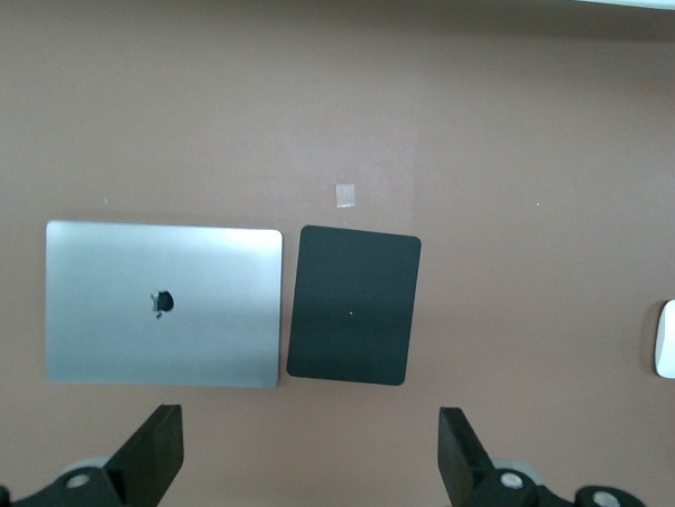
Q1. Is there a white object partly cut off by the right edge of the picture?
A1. Yes, a white object with rounded corners is partly visible at the right edge.

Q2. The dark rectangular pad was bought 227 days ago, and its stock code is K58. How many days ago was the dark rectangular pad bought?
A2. It was bought 227 days ago.

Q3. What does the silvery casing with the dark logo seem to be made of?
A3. Metal, probably aluminum

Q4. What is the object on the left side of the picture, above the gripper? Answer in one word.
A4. Laptop

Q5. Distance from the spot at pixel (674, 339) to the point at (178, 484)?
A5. 71.3 cm

